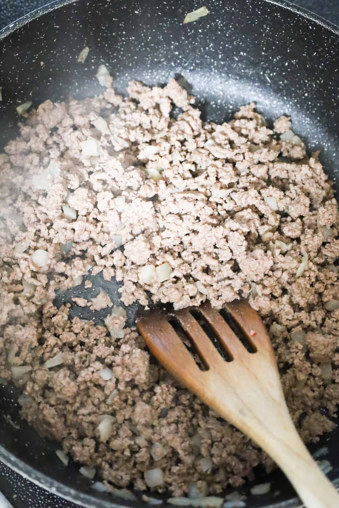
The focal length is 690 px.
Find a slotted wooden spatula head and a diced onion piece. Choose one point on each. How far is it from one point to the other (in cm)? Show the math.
Slotted wooden spatula head: at (216, 365), depth ≈ 32.5 cm
Diced onion piece: at (115, 325), depth ≈ 35.4 cm
Gap in the image plane ≈ 5.3 cm
Depth gap = 35.4 - 32.5 = 2.9 cm
Distance = √(gap in the image plane² + depth gap²) = √(5.3² + 2.9²) = 6.0 cm
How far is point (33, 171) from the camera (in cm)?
38.2
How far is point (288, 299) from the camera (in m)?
0.352
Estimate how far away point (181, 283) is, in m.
0.354
